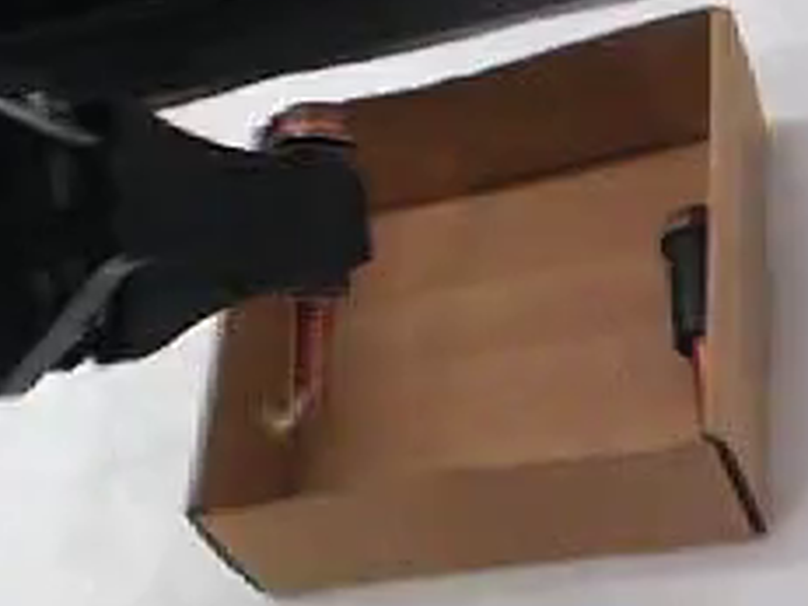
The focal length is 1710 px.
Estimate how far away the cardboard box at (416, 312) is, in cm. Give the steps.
Actual span ~ 16.1 cm
Edges: (222, 335), (764, 271)
Span in pixels = sqrt((764 - 222)**2 + (335 - 271)**2) = 546 px
Depth = focal length * actual span / span in pixels = 1710 * 16.1 / 546 = 50.4 cm
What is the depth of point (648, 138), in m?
0.542
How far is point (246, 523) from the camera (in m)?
0.490
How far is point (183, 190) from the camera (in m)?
0.394
